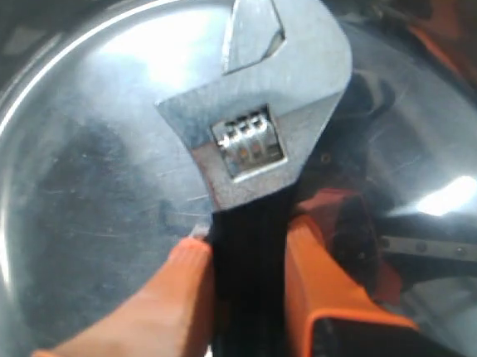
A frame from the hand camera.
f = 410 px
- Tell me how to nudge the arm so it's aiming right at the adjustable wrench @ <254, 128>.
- 0.1 cm right / 4.0 cm up
